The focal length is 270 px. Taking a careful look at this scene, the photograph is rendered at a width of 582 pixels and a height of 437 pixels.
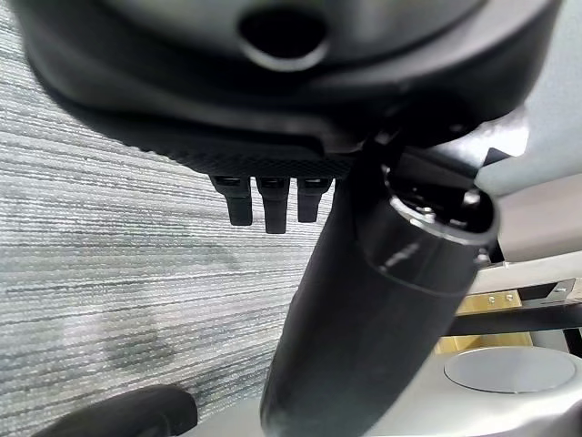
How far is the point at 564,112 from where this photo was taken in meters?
0.444

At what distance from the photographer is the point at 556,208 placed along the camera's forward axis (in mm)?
836

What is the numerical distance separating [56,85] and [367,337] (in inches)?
2.94

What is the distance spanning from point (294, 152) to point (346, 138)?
0.50 inches

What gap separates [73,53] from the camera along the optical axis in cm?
4.0

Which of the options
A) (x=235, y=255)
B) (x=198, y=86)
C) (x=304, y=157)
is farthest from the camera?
(x=235, y=255)

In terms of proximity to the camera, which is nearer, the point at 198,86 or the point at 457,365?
the point at 198,86

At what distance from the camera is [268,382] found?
0.282 feet

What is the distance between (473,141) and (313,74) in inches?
1.43

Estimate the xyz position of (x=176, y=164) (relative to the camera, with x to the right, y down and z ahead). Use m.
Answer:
(-0.131, -0.067, 0.284)

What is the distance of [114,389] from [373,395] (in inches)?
8.69

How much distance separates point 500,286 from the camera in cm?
49.3

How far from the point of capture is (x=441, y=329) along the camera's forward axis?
0.201 feet

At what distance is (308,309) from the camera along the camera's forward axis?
6.7 cm

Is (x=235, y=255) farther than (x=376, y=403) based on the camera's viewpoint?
Yes

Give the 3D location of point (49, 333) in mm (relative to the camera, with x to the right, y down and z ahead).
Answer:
(-175, 71, 188)

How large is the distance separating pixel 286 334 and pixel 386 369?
26 millimetres

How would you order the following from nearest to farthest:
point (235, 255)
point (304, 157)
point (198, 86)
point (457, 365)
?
1. point (198, 86)
2. point (304, 157)
3. point (457, 365)
4. point (235, 255)

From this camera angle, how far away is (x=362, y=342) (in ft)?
0.201

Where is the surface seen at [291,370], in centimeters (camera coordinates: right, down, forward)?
(-0.3, 3.7, 7.3)

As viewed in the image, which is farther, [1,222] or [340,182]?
[1,222]

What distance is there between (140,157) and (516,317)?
1.370ft

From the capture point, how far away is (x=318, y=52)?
0.042 m
